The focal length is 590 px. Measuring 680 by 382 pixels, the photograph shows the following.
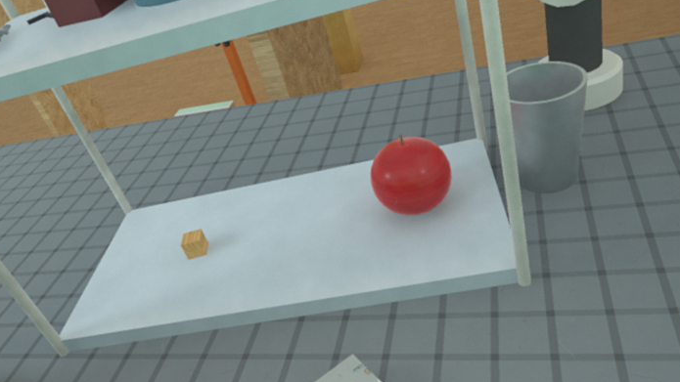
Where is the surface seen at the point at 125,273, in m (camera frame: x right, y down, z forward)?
(-0.208, 0.080, 0.561)

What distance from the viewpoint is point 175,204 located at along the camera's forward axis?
2.109ft

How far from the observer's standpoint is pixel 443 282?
445 mm

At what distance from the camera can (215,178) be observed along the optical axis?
2.294ft

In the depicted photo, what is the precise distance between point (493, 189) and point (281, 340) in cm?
22.4

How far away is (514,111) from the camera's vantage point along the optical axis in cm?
47.3

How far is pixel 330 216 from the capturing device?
0.55m

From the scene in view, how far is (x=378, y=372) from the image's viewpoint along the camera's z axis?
16.06 inches

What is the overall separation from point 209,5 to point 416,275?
0.25 m

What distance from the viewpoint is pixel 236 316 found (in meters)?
0.48

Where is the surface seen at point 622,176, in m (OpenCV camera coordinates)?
(0.241, -0.012, 0.509)

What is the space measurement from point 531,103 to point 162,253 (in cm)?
36.5

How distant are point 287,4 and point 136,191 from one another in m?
0.47

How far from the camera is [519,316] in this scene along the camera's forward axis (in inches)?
16.40

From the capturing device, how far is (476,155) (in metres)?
0.56

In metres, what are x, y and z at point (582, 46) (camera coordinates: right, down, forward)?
(0.236, -0.141, 0.580)

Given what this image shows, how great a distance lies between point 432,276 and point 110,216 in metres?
0.42
